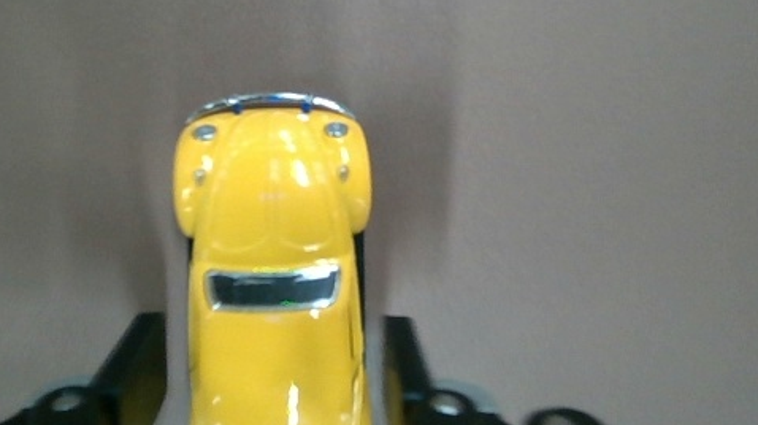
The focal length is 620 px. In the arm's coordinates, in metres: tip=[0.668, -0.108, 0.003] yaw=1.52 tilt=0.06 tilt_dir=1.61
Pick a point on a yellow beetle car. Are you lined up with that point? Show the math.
Yellow beetle car: at (271, 167)
Going straight down, the gripper lands at: (279, 346)
Offset right in the picture ≈ -0.001 m
Offset up in the picture ≈ 0.055 m
Picture right, in the arm's axes = (cos(yaw), sin(yaw)) = (cos(1.52), sin(1.52)) = (0.051, 0.999)
Picture up, in the arm's axes = (-sin(yaw), cos(yaw)) = (-0.999, 0.051)
Move = offset right · picture right + offset up · picture up = -0.001 · (0.051, 0.999) + 0.055 · (-0.999, 0.051) = (-0.055, 0.002) m
Goal = tip + move = (0.668, -0.108) + (-0.055, 0.002) = (0.613, -0.106) m
Distance to move = √((-0.055)² + 0.002²) = 0.055 m
Lined up (within 0.02 m)? 0.055 ≥ 0.02, so no
